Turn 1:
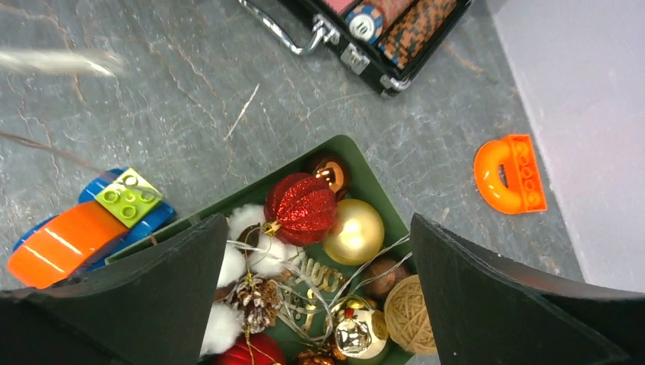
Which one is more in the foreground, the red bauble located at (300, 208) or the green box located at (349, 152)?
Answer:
I'd say the red bauble.
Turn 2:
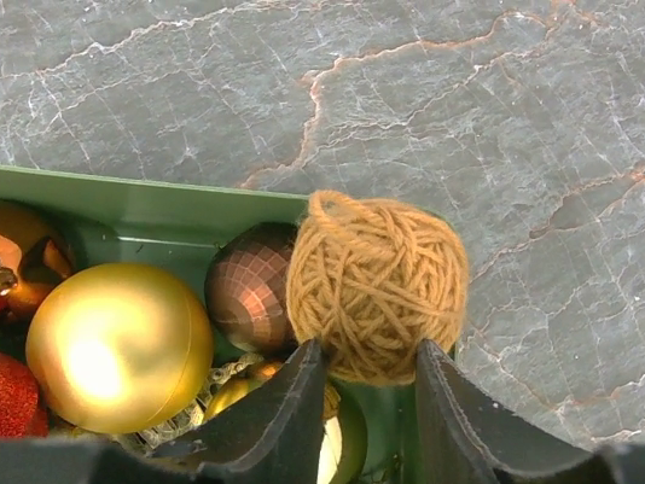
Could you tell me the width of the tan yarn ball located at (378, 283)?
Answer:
Close to 52 mm.
